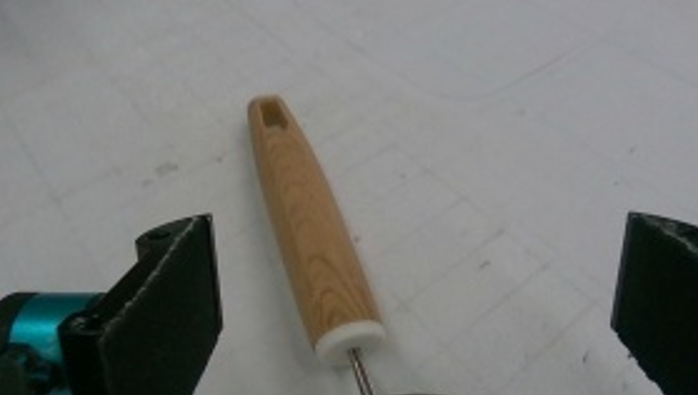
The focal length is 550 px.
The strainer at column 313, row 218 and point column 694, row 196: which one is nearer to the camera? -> The strainer at column 313, row 218.
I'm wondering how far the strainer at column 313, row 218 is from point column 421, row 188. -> About 2.1 inches.
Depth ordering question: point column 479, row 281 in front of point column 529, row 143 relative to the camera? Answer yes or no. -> Yes.
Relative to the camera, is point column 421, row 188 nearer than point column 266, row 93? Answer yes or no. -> Yes.
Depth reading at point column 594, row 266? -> About 7.1 inches.
